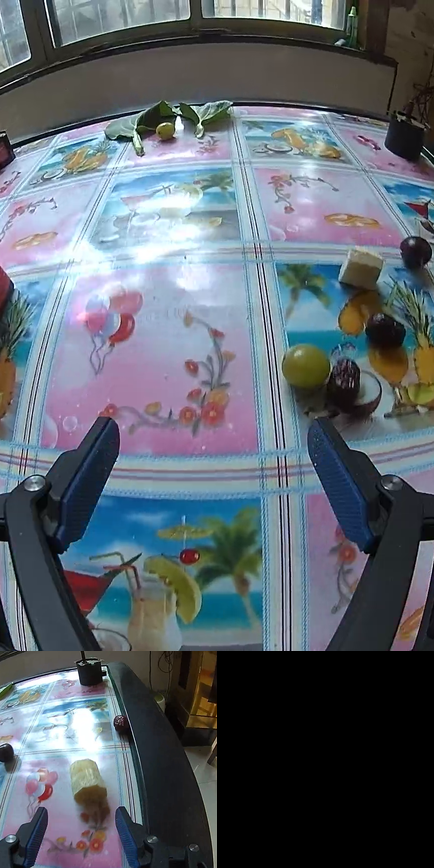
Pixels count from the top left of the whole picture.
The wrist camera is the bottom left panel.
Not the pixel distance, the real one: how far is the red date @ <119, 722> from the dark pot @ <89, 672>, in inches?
7.7 inches
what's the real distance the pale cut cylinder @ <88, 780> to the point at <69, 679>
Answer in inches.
14.1 inches
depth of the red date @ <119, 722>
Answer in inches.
8.0 inches
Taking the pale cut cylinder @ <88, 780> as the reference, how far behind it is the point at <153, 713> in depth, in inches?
4.1 inches
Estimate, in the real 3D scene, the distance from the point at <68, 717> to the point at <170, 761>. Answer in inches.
6.9 inches
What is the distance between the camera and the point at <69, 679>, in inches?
14.8 inches
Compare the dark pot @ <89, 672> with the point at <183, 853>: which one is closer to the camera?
the point at <183, 853>
